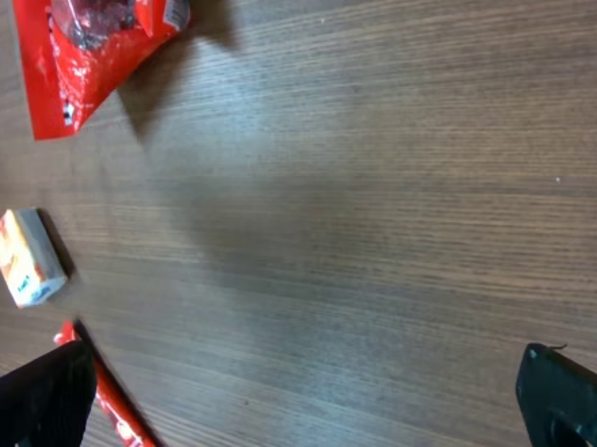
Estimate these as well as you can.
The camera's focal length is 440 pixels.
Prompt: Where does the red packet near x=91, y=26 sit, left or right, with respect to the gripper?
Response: left

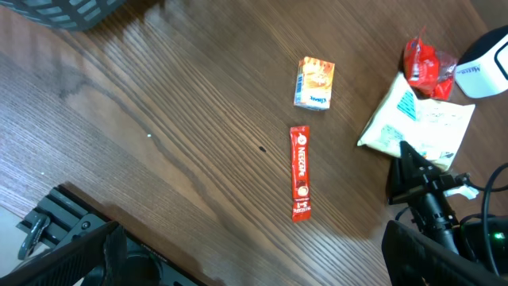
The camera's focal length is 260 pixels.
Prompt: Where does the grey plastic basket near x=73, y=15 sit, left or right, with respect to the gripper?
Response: left

